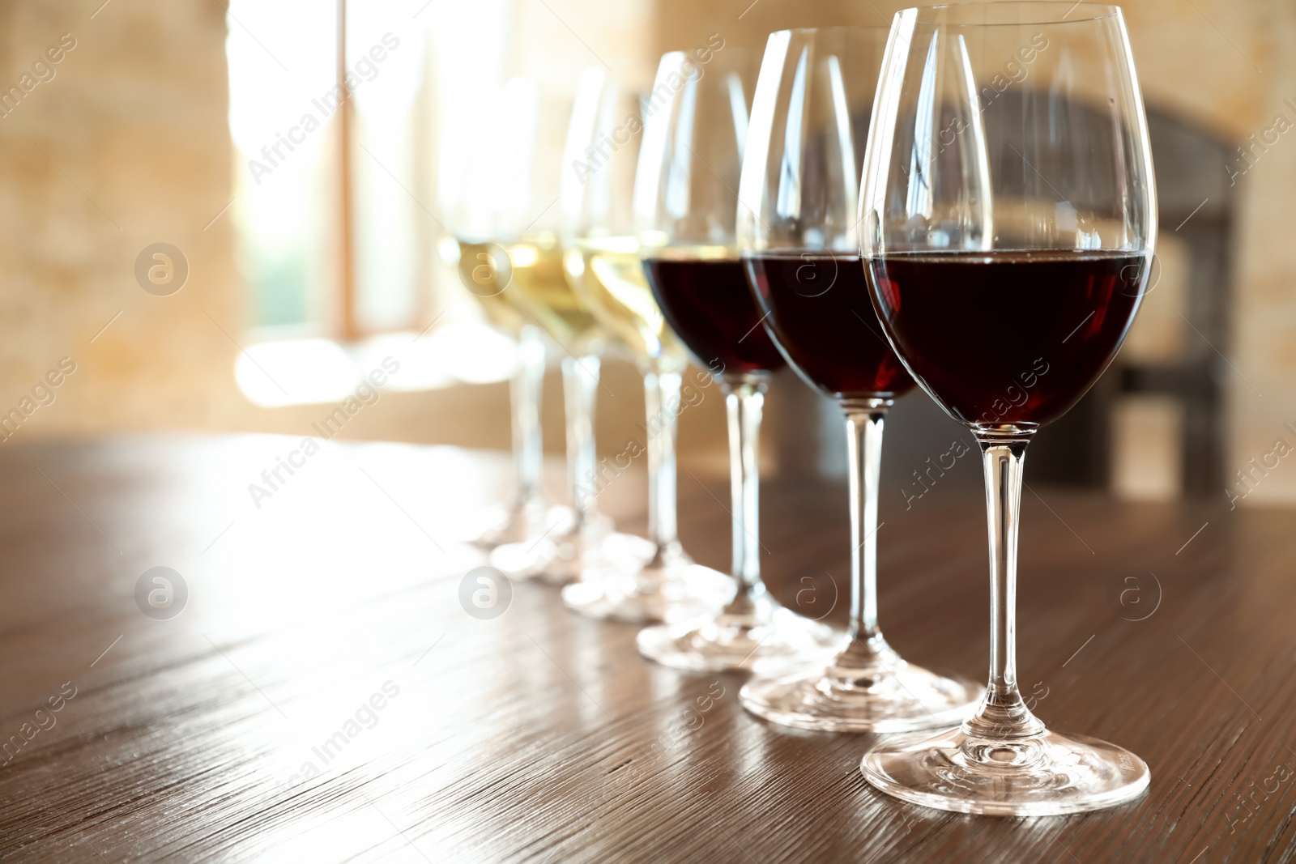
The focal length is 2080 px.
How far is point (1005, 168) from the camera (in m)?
0.55
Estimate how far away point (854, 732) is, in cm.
59.6
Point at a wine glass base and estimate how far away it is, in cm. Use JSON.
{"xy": [1008, 772], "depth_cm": 54.7}
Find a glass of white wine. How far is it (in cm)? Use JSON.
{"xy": [645, 342], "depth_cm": 79.9}
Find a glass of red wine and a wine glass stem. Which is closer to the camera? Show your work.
Glass of red wine: pixel (831, 349), depth ≈ 64.1 cm
Wine glass stem: pixel (1003, 591), depth ≈ 56.2 cm
Comparison: 56.2 < 64.1
Closer to the camera: wine glass stem
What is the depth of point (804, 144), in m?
0.64
